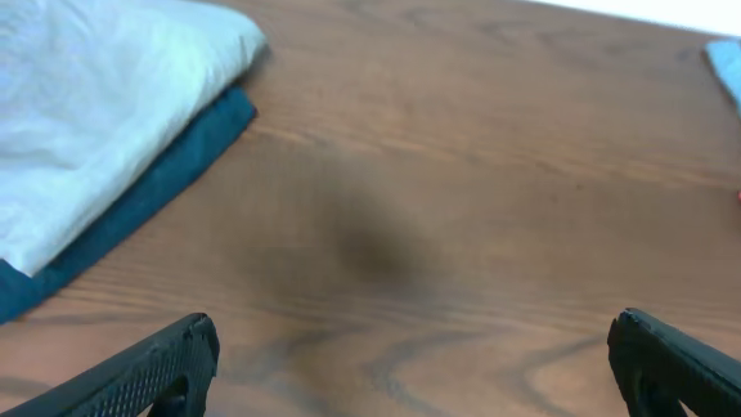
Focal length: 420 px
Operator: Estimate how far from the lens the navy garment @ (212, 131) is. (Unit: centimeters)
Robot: approximately 38.8 cm
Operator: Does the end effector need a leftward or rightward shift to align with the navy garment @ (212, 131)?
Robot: left
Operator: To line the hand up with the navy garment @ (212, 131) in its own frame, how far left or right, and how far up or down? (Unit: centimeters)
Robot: 18.9 cm left and 5.4 cm down
